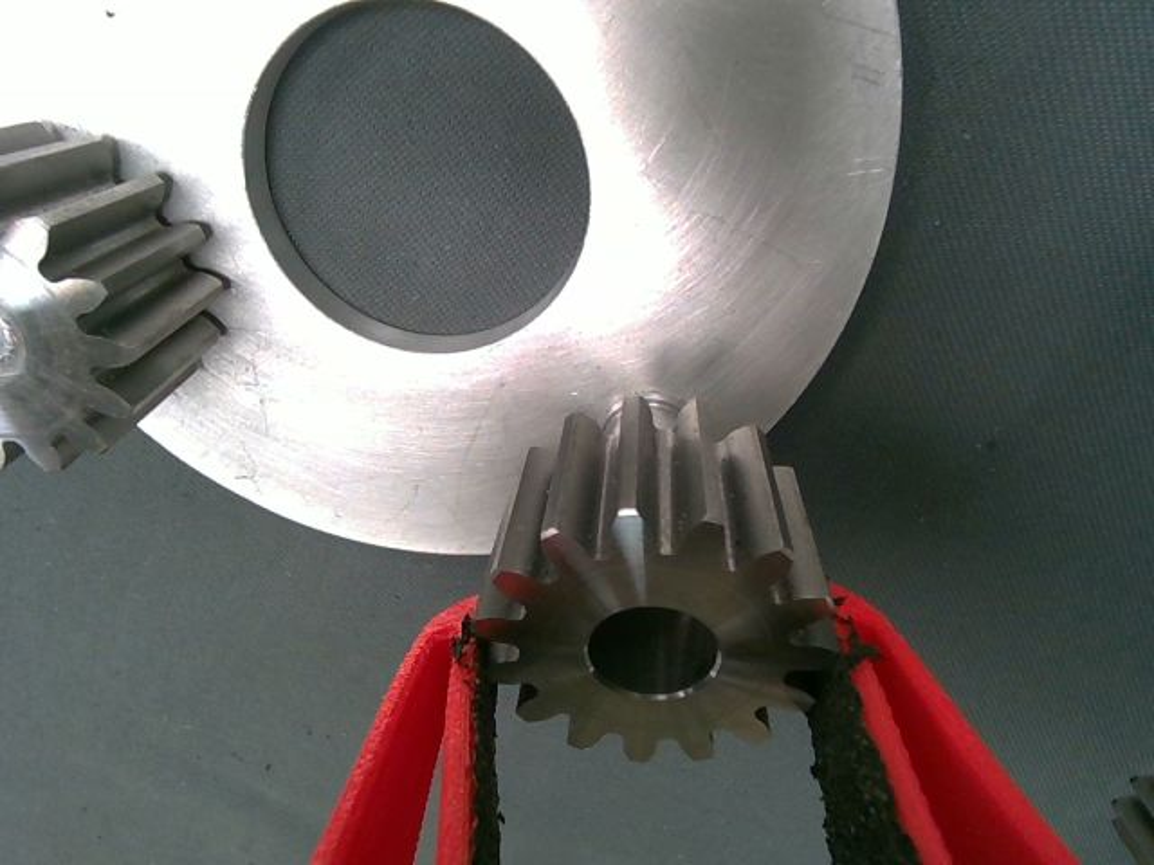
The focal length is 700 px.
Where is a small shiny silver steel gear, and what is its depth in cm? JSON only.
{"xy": [655, 599], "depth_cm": 7.6}
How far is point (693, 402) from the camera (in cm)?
9.0
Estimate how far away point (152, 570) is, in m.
0.149
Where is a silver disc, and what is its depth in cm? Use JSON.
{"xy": [740, 121], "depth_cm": 9.4}
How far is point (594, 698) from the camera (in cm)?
8.5
